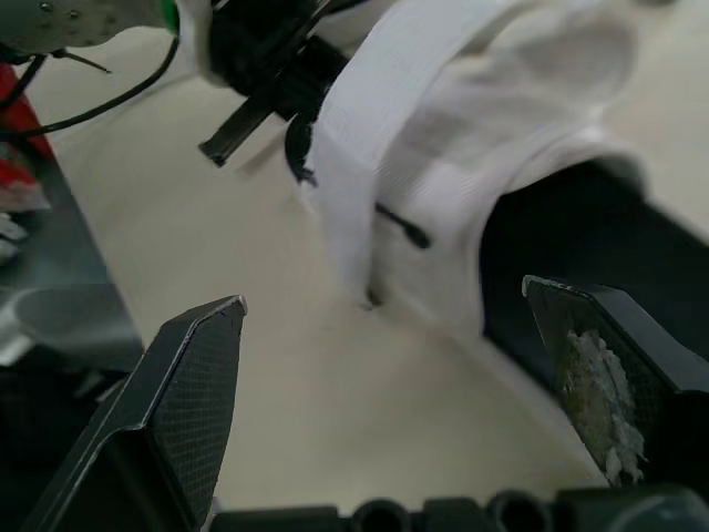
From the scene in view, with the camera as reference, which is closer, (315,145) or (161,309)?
(315,145)

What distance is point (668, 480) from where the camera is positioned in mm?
62

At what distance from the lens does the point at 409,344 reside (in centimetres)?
17.5

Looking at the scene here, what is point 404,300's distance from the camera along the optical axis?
0.184m

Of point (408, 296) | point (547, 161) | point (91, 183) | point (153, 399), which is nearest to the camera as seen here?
point (153, 399)

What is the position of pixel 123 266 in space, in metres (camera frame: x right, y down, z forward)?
(-0.131, -0.001, 0.241)

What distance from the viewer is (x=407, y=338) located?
177mm

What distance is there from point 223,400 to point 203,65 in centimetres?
16.9

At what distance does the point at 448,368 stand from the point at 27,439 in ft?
0.988

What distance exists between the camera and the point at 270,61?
18.9 centimetres

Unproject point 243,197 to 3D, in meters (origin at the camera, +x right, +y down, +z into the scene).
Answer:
(-0.062, -0.039, 0.238)

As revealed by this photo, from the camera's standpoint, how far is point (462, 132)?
0.140 m

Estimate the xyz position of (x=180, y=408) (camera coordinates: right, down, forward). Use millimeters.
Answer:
(-28, 22, 67)

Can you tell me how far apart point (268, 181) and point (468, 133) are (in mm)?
130

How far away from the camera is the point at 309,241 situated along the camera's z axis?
213 mm

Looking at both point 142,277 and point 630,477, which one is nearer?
point 630,477

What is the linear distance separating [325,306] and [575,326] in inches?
4.92

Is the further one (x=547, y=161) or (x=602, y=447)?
(x=547, y=161)

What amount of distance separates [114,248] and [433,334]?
191 mm

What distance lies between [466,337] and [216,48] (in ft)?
0.543

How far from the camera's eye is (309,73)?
0.624 ft

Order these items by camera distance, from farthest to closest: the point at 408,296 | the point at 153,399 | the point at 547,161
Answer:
the point at 408,296 > the point at 547,161 > the point at 153,399

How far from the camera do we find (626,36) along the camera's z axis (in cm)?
14.4
